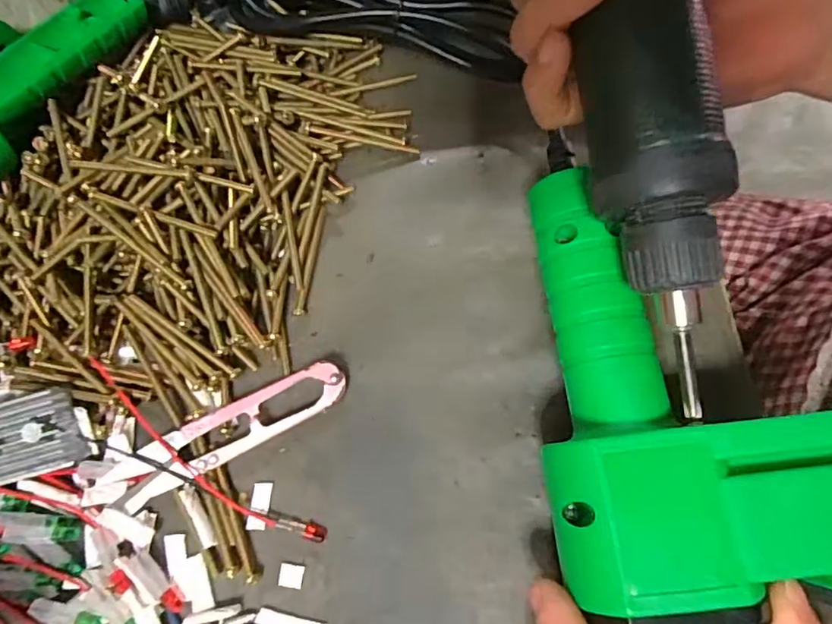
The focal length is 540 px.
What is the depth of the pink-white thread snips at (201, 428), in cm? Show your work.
Edges: (114, 503), (346, 377)
True size ≈ 10.9 cm
Size in the image = √((346 − 114)² + (503 − 377)²) = 264 px
Distance = focal length × true size ÷ size in the image = 540 × 10.9 ÷ 264 = 22.3 cm
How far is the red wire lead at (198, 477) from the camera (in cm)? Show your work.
Edges: (90, 362), (326, 537)
True size ≈ 11.9 cm
Size in the image = √((326 − 90)² + (537 − 362)²) = 294 px
Distance = focal length × true size ÷ size in the image = 540 × 11.9 ÷ 294 = 21.9 cm
